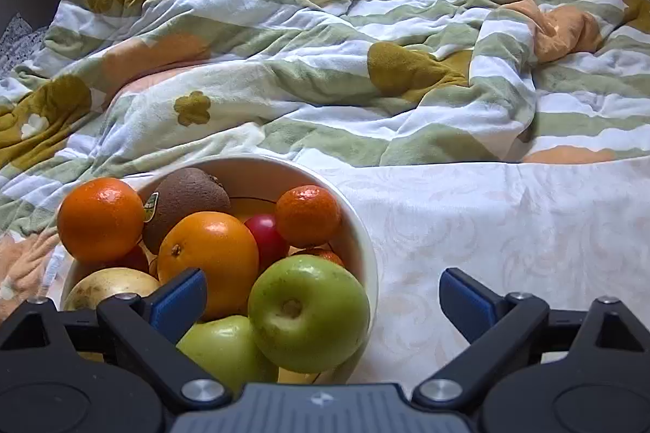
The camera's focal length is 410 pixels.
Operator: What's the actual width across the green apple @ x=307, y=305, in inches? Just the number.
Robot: 1.9
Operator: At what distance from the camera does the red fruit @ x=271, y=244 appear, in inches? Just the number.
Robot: 8.8
